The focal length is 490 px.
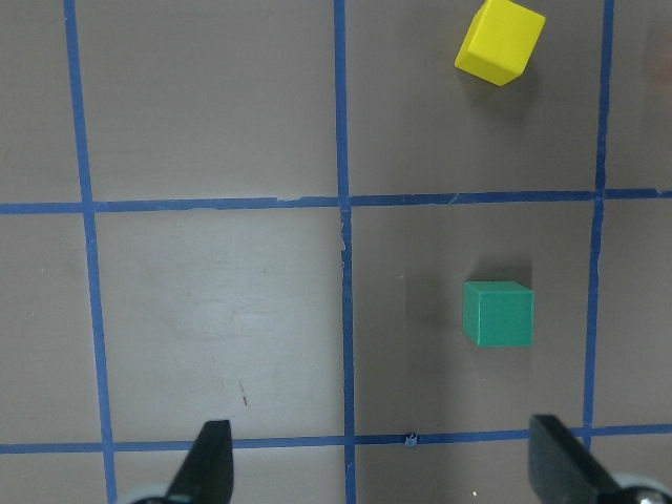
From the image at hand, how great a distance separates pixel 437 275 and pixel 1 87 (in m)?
0.44

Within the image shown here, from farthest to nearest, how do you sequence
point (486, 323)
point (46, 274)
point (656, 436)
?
1. point (656, 436)
2. point (46, 274)
3. point (486, 323)

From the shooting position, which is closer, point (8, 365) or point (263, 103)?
point (263, 103)

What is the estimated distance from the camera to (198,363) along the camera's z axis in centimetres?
47.5

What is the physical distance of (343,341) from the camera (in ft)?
1.56

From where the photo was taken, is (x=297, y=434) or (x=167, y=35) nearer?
(x=167, y=35)

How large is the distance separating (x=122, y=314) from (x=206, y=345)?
0.09 meters

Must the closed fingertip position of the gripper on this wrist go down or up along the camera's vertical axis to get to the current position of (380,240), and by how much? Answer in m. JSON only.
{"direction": "up", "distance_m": 0.068}

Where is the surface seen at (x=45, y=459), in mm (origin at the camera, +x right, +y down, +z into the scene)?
(-297, 210, 486)

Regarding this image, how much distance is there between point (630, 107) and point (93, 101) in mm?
493

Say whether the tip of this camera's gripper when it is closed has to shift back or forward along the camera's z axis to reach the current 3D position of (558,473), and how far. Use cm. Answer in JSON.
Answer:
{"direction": "back", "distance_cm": 3.5}

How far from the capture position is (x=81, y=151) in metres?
0.45

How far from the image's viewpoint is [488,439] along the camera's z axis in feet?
1.61

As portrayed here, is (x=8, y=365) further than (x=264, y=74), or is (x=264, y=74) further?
(x=8, y=365)

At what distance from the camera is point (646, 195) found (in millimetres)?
461

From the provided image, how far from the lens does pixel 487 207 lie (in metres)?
0.46

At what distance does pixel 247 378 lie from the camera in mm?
478

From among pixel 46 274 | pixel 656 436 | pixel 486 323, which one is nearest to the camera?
pixel 486 323

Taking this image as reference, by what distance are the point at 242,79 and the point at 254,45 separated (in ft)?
0.10

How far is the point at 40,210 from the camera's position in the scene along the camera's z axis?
1.484 ft

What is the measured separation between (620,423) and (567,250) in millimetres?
190

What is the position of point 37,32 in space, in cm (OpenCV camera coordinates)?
(-27.1, -19.6, 43.1)

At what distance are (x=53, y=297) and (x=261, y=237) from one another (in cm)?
20.9

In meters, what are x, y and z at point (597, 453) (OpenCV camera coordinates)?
(0.263, 0.207, 0.495)

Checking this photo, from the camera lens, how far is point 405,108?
1.464 ft

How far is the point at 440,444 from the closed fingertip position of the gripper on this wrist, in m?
0.37

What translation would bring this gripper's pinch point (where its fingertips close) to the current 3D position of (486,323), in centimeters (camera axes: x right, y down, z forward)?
(11.5, 0.5, 26.2)
